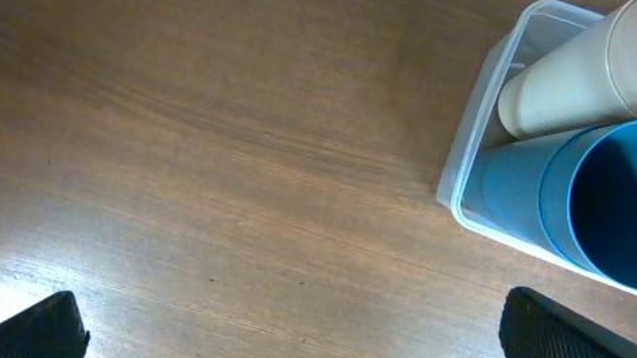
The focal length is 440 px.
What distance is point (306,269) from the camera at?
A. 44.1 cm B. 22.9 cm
A
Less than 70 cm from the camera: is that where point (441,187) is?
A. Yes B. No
A
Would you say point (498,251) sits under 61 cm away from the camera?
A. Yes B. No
A
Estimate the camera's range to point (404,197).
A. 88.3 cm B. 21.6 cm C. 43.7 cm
C
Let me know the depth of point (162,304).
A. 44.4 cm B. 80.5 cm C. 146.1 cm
A
